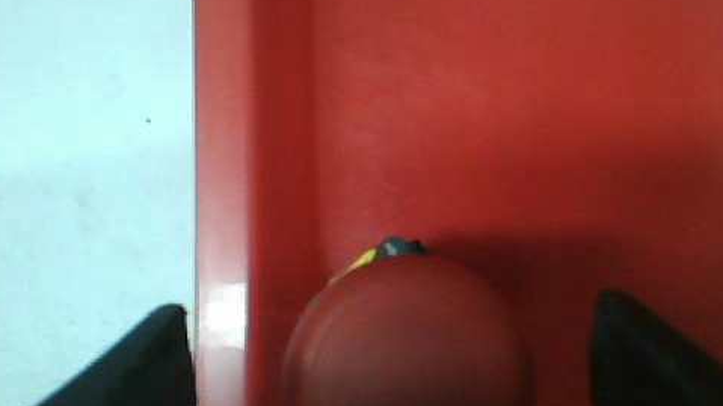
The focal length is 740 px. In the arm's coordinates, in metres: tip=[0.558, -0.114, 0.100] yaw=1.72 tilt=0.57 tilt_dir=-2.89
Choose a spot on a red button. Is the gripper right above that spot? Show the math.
Red button: pixel (408, 390)
Spot straight below the gripper: (406, 356)
Error right in the picture ≈ 0.000 m
Error up in the picture ≈ -0.004 m
Picture right, in the arm's axes = (cos(yaw), sin(yaw)) = (cos(1.72), sin(1.72)) = (-0.149, 0.989)
Picture up, in the arm's axes = (-sin(yaw), cos(yaw)) = (-0.989, -0.149)
Move = error right * picture right + error up * picture up = 0.000 * (-0.149, 0.989) + (-0.004) * (-0.989, -0.149) = (0.004, 0.001) m
Target = tip + move = (0.558, -0.114) + (0.004, 0.001) = (0.562, -0.113) m
Length of the move = sqrt(0.004^2 + 0.001^2) = 0.004 m
Lined up (within 0.02 m)? 0.004 < 0.02, so yes
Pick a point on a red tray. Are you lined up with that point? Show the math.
Red tray: pixel (589, 80)
Spot straight below the gripper: (406, 356)
Error right in the picture ≈ 0.044 m
Error up in the picture ≈ 0.063 m
Picture right, in the arm's axes = (cos(yaw), sin(yaw)) = (cos(1.72), sin(1.72)) = (-0.149, 0.989)
Picture up, in the arm's axes = (-sin(yaw), cos(yaw)) = (-0.989, -0.149)
Move = error right * picture right + error up * picture up = 0.044 * (-0.149, 0.989) + 0.063 * (-0.989, -0.149) = (-0.069, 0.034) m
Target = tip + move = (0.558, -0.114) + (-0.069, 0.034) = (0.489, -0.080) m
Length of the move = sqrt((-0.069)^2 + 0.034^2) = 0.077 m
Lined up (within 0.02 m)? 0.077 >= 0.02, so no
